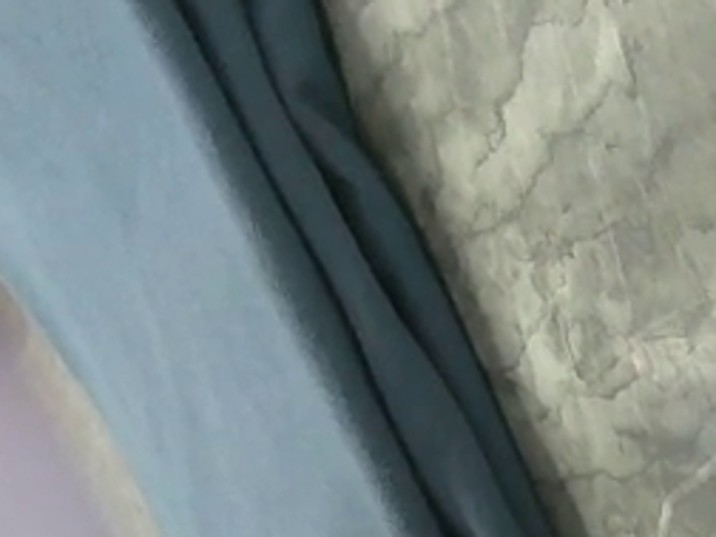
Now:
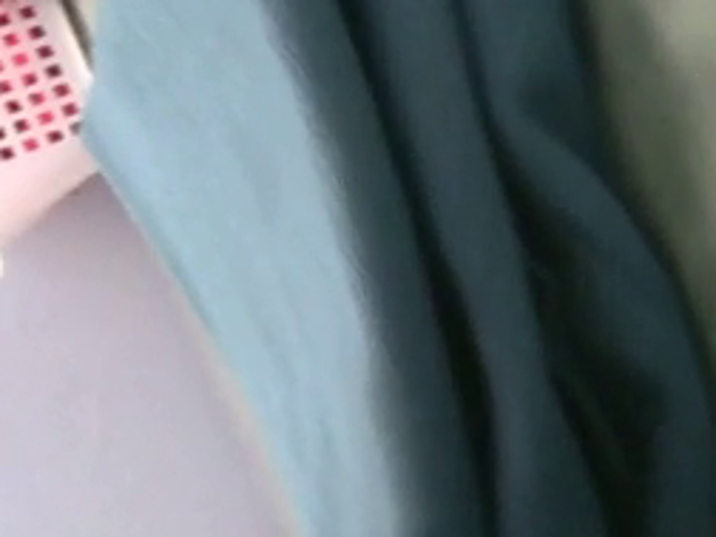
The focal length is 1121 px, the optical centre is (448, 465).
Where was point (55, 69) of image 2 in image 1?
out of view
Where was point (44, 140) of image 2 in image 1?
out of view
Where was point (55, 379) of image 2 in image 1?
out of view
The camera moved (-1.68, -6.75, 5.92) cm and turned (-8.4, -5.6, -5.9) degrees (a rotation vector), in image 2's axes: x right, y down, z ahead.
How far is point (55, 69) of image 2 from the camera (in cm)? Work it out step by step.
In image 1: out of view, so can't triangulate
Depth by eye ~ 59.6 cm
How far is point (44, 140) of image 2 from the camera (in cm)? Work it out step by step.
In image 1: out of view, so can't triangulate
Depth by eye ~ 59.8 cm
